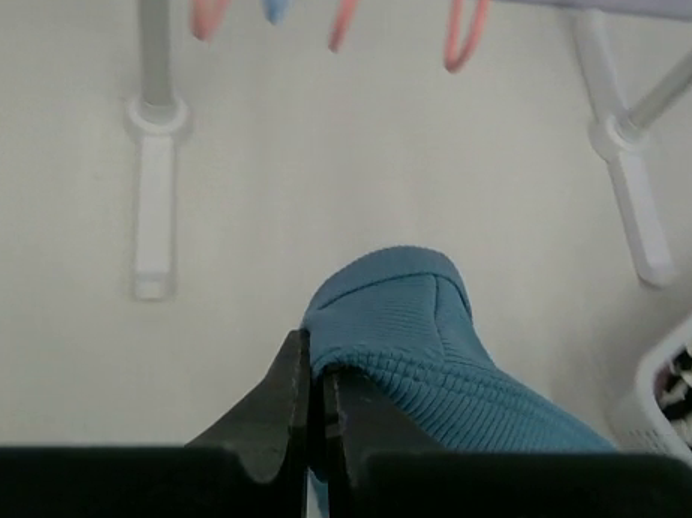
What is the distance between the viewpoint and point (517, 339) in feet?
1.818

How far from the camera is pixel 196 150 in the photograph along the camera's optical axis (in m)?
0.564

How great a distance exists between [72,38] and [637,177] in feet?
2.023

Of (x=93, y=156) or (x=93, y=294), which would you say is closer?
(x=93, y=294)

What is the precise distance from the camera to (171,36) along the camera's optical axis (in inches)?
24.22

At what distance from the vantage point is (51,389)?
0.445 metres

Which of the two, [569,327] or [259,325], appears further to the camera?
[569,327]

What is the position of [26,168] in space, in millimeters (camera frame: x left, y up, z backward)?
(288, 82, -517)

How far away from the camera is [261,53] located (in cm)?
63.3

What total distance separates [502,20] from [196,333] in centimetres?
54.3

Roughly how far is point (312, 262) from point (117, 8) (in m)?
0.351

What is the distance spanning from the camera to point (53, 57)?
0.572 meters

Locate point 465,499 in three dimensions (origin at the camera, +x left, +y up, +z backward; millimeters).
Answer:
(-7, -14, -33)

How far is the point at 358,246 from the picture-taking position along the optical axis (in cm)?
55.8

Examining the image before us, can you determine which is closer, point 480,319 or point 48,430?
point 48,430

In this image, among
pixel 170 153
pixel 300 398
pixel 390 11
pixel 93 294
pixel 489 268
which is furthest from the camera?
pixel 390 11

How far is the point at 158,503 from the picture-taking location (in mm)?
33

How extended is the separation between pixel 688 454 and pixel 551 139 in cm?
36.9

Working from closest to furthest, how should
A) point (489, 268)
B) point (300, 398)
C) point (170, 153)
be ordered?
1. point (300, 398)
2. point (170, 153)
3. point (489, 268)

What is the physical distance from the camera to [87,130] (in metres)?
0.546

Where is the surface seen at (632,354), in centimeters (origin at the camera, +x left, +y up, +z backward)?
(-28.2, -9.4, -57.6)

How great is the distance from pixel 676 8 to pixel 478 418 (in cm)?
88.4

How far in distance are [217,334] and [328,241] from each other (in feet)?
0.449
